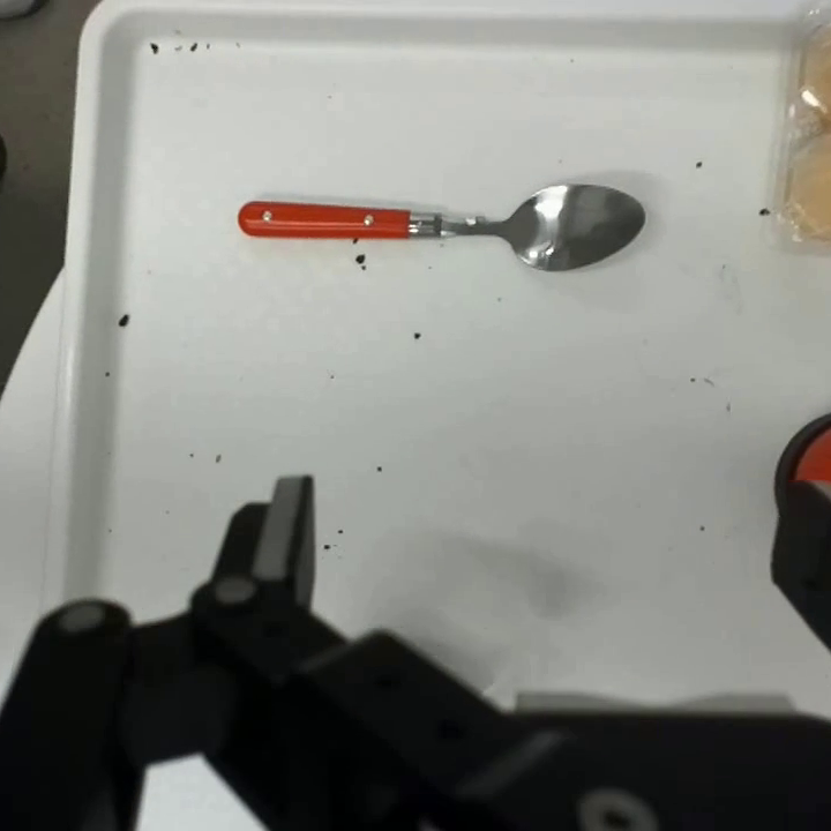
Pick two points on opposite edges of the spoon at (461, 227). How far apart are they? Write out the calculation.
Physical span ~ 19.2 cm
Endpoints: (240, 227), (642, 227)
Apparent span = 642 - 240 = 402 px
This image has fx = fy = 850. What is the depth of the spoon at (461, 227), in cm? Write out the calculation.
Distance from the camera = focal length * physical span / apparent span = 850 * 19.2 / 402 = 40.6 cm
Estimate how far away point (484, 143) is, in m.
0.411
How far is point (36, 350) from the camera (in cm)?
45.2
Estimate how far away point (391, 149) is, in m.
0.418
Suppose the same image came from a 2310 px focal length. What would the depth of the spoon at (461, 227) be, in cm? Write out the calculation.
Distance from the camera = focal length * physical span / apparent span = 2310 * 19.2 / 402 = 110.3 cm
